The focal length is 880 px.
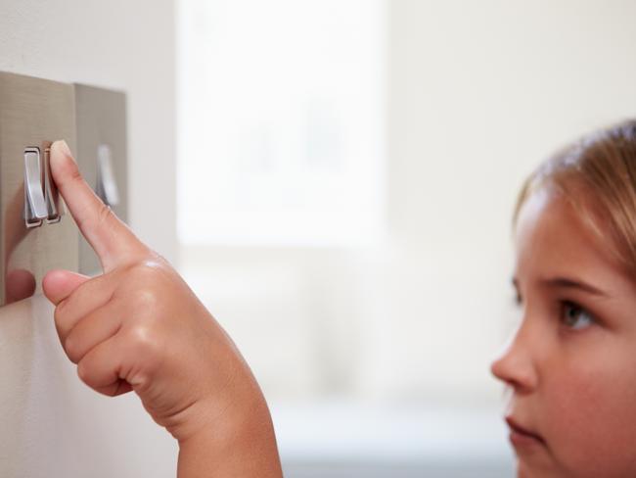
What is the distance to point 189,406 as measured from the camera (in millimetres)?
463

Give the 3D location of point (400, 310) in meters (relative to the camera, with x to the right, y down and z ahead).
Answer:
(0.35, 0.30, 3.70)

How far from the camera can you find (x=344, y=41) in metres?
3.77

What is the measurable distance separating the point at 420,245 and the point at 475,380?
0.61 m

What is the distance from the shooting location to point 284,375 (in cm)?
361

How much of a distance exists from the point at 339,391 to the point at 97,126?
3223 millimetres

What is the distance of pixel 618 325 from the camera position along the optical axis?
90 cm

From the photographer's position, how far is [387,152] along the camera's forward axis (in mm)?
3695

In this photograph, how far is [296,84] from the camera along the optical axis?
3805 mm

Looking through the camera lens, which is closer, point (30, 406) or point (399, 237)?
point (30, 406)

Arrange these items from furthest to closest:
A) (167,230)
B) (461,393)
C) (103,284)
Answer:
(461,393) → (167,230) → (103,284)

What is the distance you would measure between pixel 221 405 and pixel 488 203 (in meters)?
3.31

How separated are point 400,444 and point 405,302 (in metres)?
1.05

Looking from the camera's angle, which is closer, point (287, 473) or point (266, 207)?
point (287, 473)

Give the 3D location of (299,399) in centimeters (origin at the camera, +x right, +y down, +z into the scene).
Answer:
(-7, 65, 357)

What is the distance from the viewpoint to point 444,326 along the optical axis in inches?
143

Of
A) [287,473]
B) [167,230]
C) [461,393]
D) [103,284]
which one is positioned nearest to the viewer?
[103,284]

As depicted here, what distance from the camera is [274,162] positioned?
388 centimetres

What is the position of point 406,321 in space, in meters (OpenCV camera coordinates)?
(0.37, 0.35, 3.68)

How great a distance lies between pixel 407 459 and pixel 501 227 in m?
1.36

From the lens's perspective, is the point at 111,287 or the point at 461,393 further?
the point at 461,393

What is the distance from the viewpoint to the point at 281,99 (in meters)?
3.82

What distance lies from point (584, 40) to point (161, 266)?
353 cm
